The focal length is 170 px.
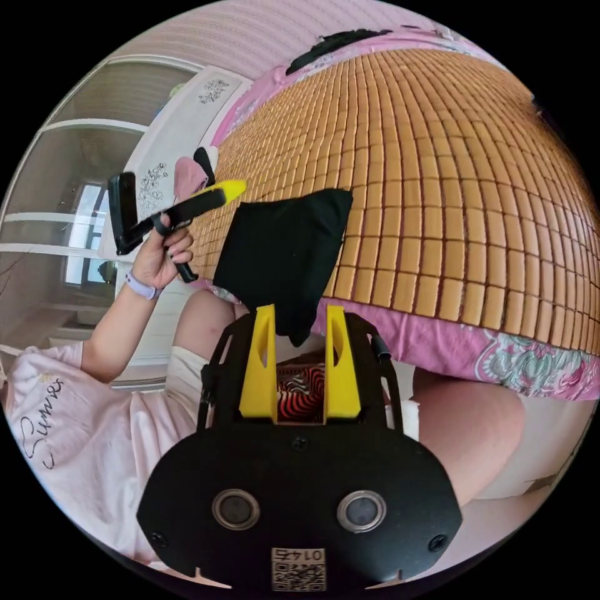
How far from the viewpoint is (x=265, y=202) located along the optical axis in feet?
1.176

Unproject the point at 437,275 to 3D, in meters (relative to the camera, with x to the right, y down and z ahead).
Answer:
(0.157, -0.034, 0.164)

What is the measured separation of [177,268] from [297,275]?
209 mm

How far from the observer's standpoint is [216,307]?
591 mm

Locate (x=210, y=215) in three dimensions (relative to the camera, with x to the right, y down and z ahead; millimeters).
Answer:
(-392, -389, 637)

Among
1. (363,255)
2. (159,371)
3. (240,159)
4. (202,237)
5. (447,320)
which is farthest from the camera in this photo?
(159,371)

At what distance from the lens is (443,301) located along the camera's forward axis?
159mm

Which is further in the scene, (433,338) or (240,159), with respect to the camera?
(240,159)

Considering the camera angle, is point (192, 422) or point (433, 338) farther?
point (192, 422)

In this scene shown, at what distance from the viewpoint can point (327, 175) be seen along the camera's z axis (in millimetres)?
272

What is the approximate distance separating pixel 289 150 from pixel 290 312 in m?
0.427

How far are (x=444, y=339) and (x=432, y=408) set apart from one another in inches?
3.73

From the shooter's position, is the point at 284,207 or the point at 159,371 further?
the point at 159,371

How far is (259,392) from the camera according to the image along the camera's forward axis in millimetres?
64

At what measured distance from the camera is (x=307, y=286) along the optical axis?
0.260 metres

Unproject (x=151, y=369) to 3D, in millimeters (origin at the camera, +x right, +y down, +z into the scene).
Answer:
(-1534, 647, 1321)

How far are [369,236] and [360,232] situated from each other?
0.014 meters

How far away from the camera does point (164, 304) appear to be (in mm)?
1232

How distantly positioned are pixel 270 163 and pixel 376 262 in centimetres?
42.6

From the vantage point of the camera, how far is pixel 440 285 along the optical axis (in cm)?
16.2

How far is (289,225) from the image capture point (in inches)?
11.73

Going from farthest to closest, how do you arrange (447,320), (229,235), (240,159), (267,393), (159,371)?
(159,371) → (240,159) → (229,235) → (447,320) → (267,393)

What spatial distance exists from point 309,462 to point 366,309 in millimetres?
207
